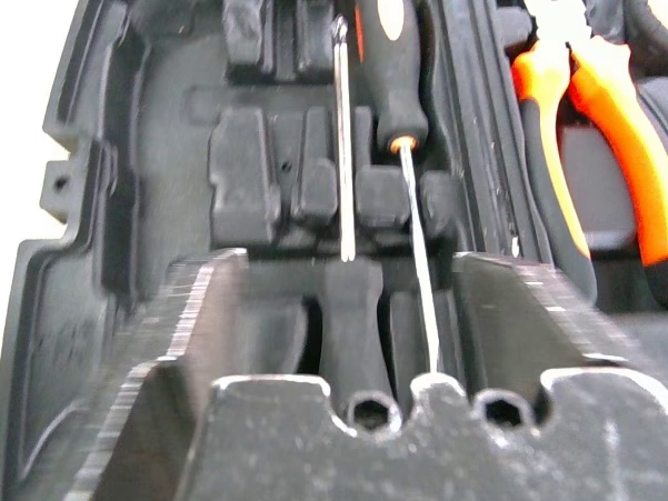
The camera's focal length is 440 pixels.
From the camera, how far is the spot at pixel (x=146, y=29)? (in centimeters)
18.1 cm
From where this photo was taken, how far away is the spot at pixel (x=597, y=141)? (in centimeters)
16.6 cm
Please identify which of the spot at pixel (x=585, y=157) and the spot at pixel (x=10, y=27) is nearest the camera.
The spot at pixel (x=585, y=157)
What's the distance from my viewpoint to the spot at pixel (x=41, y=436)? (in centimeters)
11.5 cm
